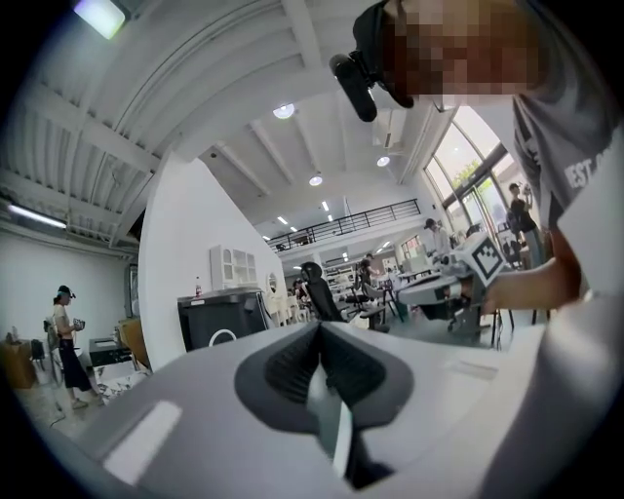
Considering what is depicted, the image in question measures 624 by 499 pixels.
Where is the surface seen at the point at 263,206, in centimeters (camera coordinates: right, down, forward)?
(-285.5, -238.9, 762.0)

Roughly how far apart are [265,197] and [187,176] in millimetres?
5981

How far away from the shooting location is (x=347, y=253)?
786.3cm

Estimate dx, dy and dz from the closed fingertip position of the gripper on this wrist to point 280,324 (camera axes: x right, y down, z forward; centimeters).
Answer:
(-87.7, 176.5, 320.4)

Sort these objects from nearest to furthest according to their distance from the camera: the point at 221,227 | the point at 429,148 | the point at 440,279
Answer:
1. the point at 440,279
2. the point at 221,227
3. the point at 429,148

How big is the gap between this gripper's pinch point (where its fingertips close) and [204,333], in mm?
1233

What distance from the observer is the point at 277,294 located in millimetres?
4049

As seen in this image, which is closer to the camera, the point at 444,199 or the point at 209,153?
the point at 209,153

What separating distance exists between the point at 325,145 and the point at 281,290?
6013 millimetres

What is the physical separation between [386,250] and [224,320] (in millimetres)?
8833

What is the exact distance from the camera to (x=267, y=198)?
7639 millimetres

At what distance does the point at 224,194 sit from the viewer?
2987 millimetres

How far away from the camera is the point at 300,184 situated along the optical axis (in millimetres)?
7429

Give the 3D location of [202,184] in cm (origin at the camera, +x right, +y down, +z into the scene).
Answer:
(-222.1, -127.5, 232.2)

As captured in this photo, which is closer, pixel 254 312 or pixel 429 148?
pixel 254 312

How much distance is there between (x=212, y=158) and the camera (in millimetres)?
4390

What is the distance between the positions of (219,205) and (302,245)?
479.8cm

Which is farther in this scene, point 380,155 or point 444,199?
point 380,155

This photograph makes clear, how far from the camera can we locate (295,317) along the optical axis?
391.7cm

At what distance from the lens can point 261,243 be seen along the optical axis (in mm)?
4157

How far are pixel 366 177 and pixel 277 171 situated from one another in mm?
4444

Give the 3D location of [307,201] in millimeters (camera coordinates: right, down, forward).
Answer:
(-426, -2475, 7275)

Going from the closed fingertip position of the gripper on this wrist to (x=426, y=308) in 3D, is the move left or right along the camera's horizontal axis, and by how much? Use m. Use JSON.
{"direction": "right", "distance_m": 0.206}

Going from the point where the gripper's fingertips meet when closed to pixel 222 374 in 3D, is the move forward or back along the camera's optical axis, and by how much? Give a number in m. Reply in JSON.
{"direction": "back", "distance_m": 0.068}

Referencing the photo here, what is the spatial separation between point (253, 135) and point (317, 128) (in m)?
2.420

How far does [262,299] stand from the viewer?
127.0 centimetres

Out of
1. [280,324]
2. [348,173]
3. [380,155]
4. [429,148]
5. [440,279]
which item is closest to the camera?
[440,279]
